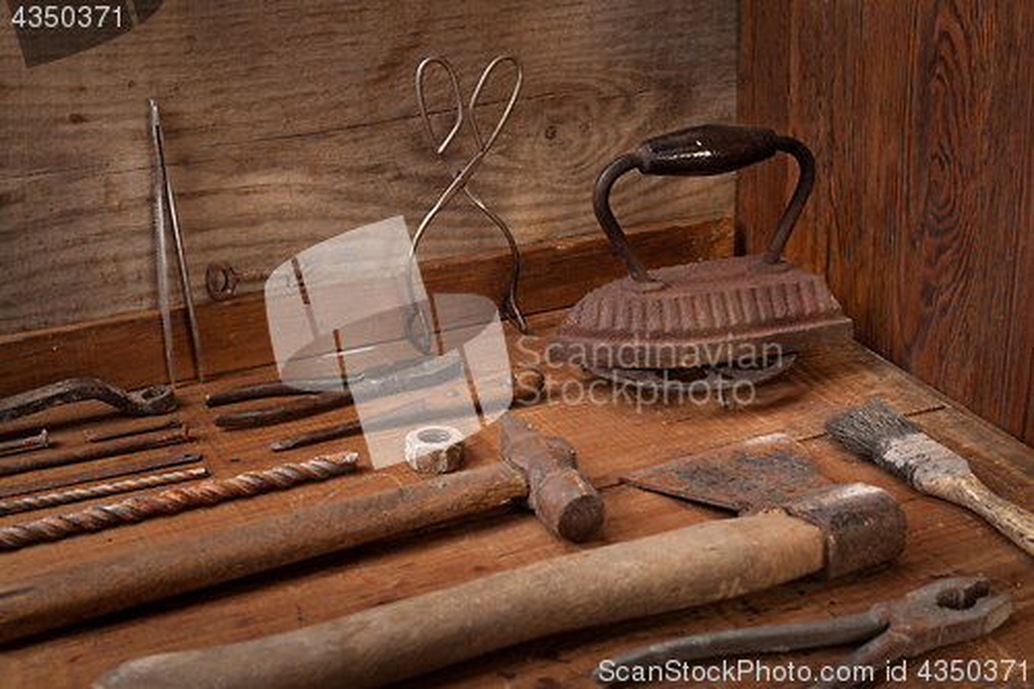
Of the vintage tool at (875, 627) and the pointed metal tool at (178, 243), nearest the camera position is the vintage tool.
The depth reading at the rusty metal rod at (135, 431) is nine hundred thirty-five millimetres.
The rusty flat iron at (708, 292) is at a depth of nine hundred forty-three millimetres.
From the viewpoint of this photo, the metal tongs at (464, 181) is one thousand thirty-three millimetres away.
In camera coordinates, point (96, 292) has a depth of nine hundred ninety millimetres.
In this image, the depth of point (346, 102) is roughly one thousand twelve millimetres.
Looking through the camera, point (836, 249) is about one thousand twenty-two millimetres away.
